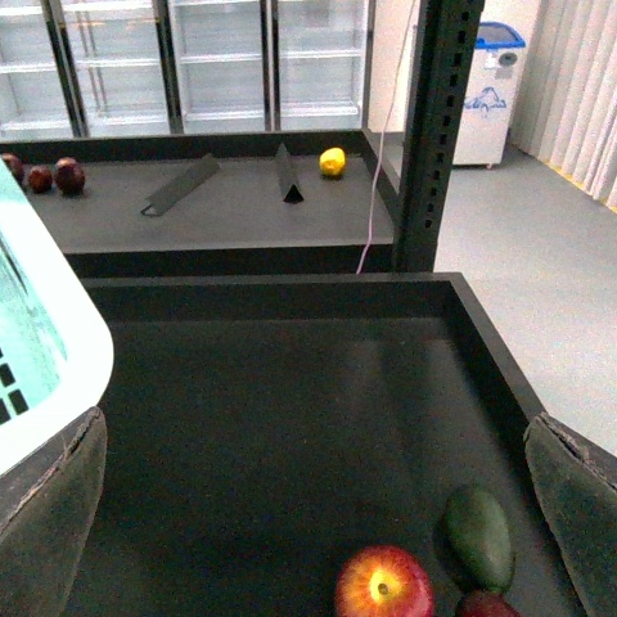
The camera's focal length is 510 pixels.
### If a cursor moved straight across the picture from left to right, would it pass the green avocado-like fruit seen at (480, 537) before the red apple? Format: JSON
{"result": "no"}

### If this photo were flipped vertically, top to bottom, would the green avocado-like fruit seen at (480, 537) be on the left or right side of the red apple? Format: JSON
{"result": "right"}

